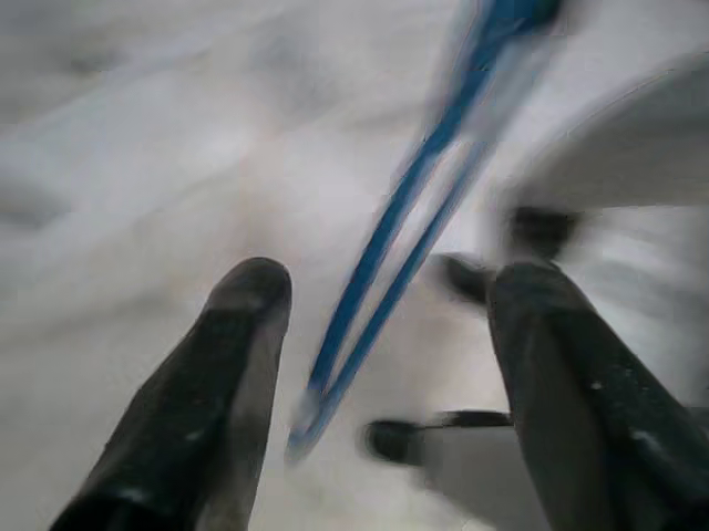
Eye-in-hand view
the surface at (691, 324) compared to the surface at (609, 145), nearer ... the surface at (609, 145)
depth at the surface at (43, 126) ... 850 millimetres
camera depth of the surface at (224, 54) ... 889 millimetres
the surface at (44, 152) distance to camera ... 842 millimetres
